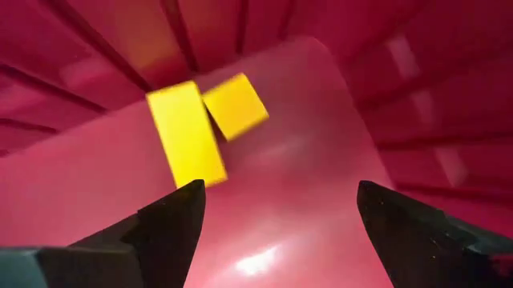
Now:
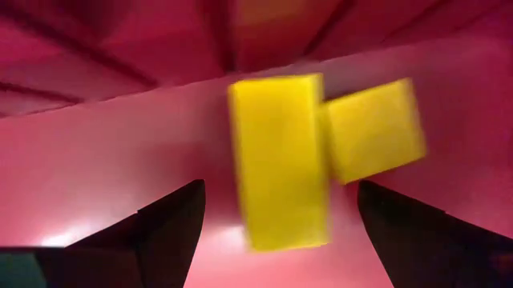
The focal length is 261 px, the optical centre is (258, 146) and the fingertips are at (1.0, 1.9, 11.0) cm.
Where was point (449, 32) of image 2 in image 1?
[277, 37]
